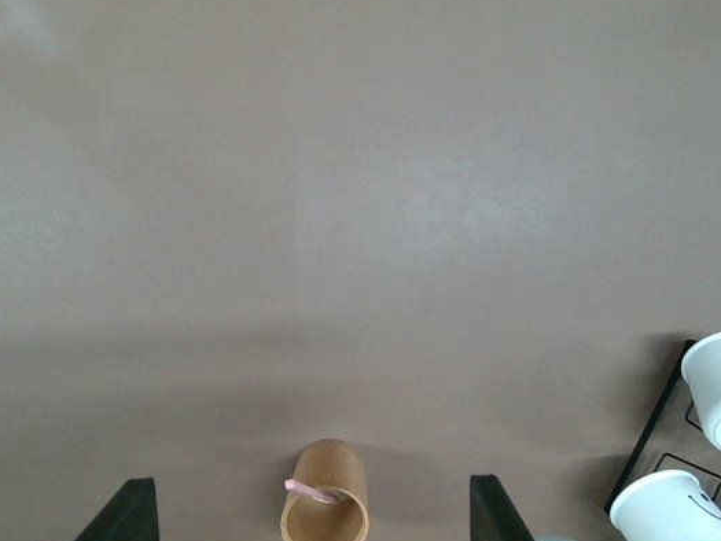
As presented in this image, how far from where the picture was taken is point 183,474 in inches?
24.09

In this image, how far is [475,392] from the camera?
0.610 metres

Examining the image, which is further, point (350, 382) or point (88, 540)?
point (350, 382)

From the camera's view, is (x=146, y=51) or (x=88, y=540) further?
(x=146, y=51)

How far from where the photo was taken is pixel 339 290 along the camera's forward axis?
60.7 cm

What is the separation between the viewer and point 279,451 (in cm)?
61.2

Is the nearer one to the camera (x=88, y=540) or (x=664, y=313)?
(x=88, y=540)

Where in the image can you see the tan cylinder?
(326, 503)

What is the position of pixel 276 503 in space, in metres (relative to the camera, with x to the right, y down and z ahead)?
(-0.099, 0.275, 0.613)

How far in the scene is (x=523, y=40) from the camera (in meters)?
0.599

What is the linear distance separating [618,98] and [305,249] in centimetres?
38.9

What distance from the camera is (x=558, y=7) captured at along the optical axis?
59.8 centimetres

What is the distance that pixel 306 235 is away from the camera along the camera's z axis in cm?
60.5

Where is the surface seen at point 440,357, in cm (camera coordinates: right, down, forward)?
(9.1, 10.0, 60.9)

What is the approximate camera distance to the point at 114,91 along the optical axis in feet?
1.968

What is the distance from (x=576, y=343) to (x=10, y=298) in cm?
65.7

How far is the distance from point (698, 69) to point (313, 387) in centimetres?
55.9

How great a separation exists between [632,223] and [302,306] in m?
0.385
